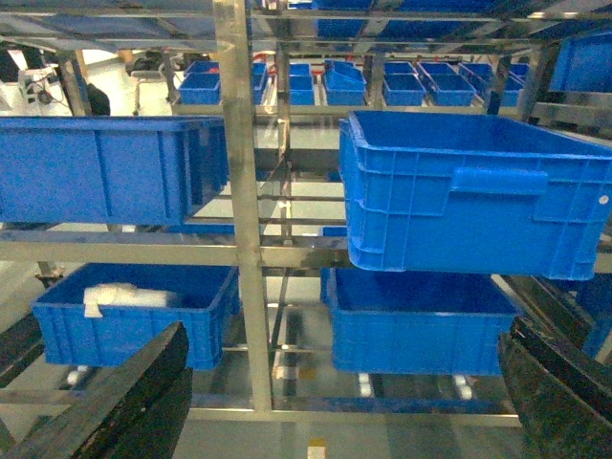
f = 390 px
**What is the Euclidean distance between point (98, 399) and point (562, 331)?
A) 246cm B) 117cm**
B) 117cm

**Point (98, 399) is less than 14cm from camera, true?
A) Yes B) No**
A) Yes

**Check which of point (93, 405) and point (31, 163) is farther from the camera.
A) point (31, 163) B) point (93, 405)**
A) point (31, 163)

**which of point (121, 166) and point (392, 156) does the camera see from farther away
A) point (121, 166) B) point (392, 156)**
A) point (121, 166)

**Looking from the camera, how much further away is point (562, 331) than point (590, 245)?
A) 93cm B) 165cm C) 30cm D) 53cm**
D) 53cm

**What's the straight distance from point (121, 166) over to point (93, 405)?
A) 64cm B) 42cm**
A) 64cm

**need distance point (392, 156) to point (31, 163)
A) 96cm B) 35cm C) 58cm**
C) 58cm

